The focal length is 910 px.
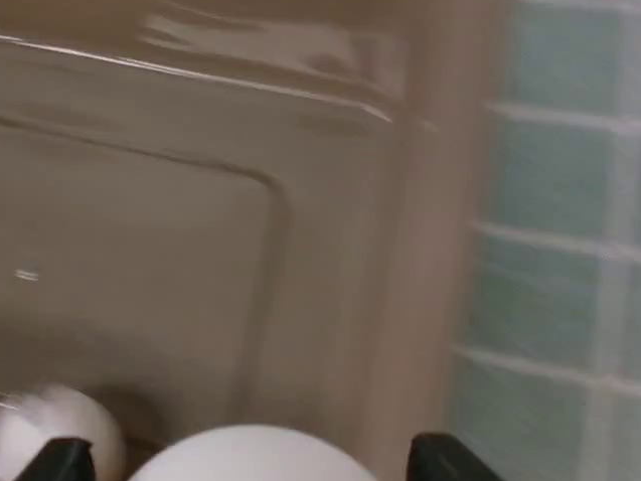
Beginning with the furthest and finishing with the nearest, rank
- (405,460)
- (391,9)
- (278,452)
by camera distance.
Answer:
(391,9)
(405,460)
(278,452)

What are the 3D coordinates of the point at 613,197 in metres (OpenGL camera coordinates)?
(0.092, 0.013, -0.302)

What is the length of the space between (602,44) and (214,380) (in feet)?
0.551

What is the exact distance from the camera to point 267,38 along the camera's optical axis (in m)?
0.310

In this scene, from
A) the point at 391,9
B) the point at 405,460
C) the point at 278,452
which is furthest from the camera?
the point at 391,9

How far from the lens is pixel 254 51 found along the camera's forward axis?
0.318 metres

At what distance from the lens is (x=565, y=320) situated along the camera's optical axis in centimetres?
29.5

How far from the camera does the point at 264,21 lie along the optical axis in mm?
300

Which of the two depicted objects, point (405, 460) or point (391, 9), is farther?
point (391, 9)

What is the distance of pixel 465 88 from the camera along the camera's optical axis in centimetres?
22.0

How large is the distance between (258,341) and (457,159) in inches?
4.47

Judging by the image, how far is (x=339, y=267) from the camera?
0.305 m

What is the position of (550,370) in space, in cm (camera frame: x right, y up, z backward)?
(7.1, -4.1, -29.2)

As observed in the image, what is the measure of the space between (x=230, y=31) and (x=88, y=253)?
9.2cm

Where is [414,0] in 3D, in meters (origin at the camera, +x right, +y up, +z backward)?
(0.025, 0.066, -0.260)

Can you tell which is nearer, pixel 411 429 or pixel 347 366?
pixel 411 429

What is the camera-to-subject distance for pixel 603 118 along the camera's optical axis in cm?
30.8

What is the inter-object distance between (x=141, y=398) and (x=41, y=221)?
0.249ft

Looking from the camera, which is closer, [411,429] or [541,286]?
[411,429]

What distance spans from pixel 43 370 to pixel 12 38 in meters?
0.129

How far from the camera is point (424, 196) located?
216mm

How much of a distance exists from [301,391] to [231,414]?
0.080 ft

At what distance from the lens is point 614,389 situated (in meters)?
0.289
